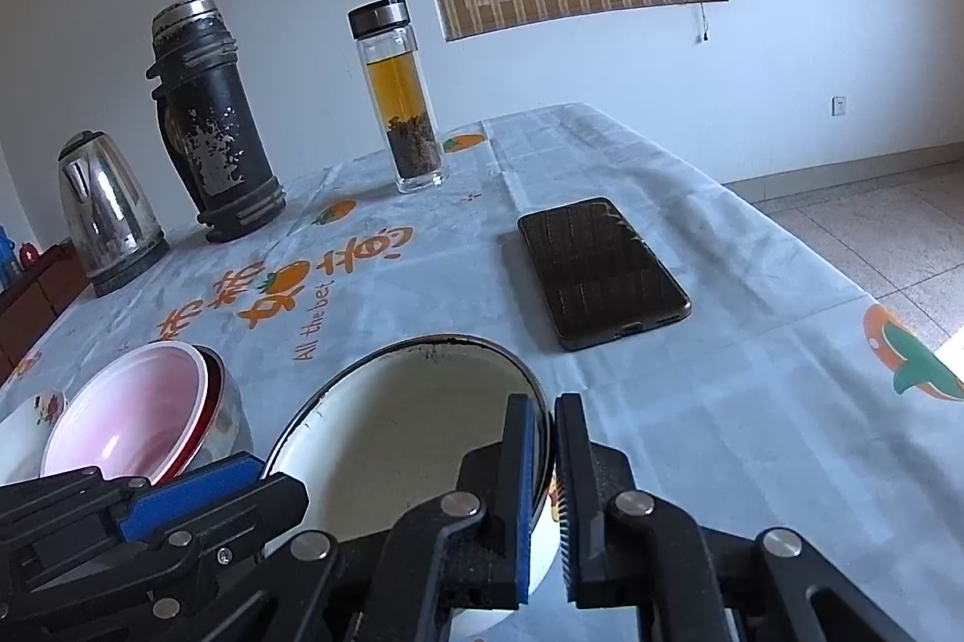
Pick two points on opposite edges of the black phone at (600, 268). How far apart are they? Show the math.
Actual span ≈ 7.4 cm
Edges: (542, 289), (651, 250)
Apparent span = √((651 - 542)² + (289 - 250)²) = 116 px
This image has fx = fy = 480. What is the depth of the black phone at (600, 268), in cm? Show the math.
Distance from the camera = focal length × actual span / apparent span = 480 × 7.4 / 116 = 30.6 cm
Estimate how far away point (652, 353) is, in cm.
23.2
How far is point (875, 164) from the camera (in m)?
2.061
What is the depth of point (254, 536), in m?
0.105
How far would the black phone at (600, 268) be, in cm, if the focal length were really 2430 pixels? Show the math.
Distance from the camera = focal length × actual span / apparent span = 2430 × 7.4 / 116 = 155.0 cm
